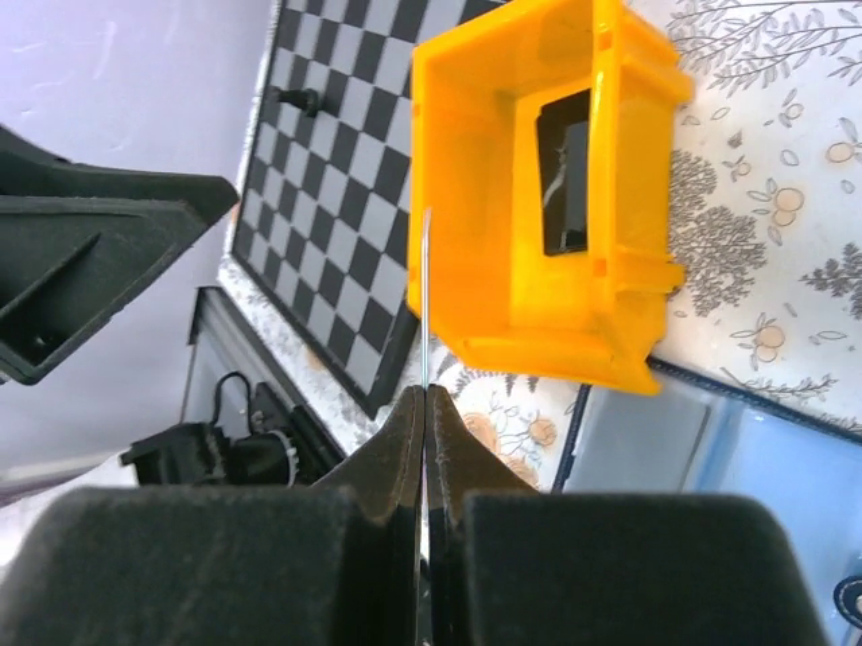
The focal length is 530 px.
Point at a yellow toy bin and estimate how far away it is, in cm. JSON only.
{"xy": [579, 316], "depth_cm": 30.1}
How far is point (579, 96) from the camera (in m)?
0.291
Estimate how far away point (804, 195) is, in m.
0.222
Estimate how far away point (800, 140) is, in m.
0.223
